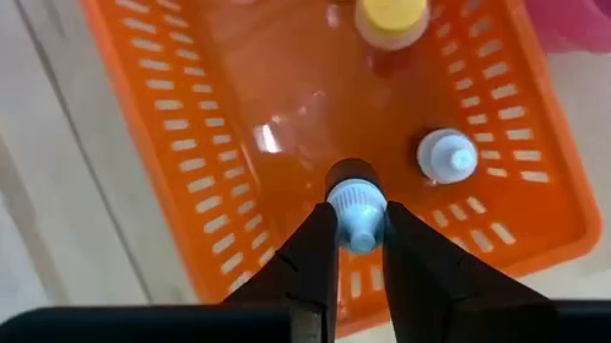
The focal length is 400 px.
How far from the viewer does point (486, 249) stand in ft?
0.40

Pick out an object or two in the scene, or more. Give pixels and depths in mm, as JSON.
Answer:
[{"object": "orange basket", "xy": [135, 98], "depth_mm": 119}, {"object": "small bottle", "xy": [356, 211], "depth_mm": 101}, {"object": "white-capped bottle", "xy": [447, 158], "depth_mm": 120}]

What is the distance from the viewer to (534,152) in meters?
0.11

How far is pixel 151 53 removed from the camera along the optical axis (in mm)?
134

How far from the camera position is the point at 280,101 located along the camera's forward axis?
0.548 ft

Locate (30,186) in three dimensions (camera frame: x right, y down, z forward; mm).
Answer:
(-124, 7, 188)

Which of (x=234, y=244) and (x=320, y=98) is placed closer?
(x=234, y=244)

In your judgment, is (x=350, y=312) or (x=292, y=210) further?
(x=292, y=210)

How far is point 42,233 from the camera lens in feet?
0.62

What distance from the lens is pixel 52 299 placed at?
0.19m

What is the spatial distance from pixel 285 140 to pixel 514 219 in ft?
0.30

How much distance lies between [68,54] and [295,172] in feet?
0.37

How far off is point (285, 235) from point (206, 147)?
0.05 metres

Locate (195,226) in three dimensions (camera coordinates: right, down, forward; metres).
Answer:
(-0.033, 0.017, 0.125)

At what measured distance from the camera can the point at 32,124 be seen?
185 mm

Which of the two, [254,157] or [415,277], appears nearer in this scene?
[415,277]

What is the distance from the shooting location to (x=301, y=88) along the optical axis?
0.17m
